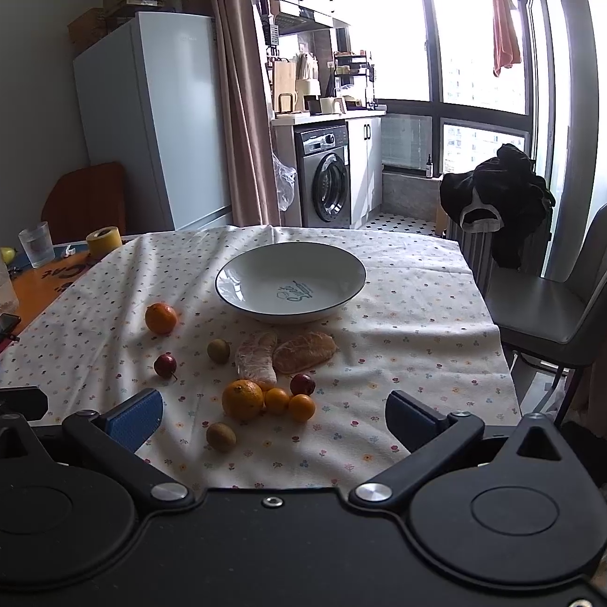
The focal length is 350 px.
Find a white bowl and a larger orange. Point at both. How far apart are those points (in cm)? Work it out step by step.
White bowl: pixel (284, 283), depth ≈ 52.2 cm
Larger orange: pixel (243, 401), depth ≈ 30.9 cm
Offset across the image ≈ 12.9 cm
Depth offset = 52.2 - 30.9 = 21.3 cm
Distance = √(offset across the image² + depth offset²) = √(12.9² + 21.3²) = 24.9 cm
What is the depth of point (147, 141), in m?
1.09
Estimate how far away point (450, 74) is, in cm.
200.7
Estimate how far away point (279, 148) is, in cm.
172.0
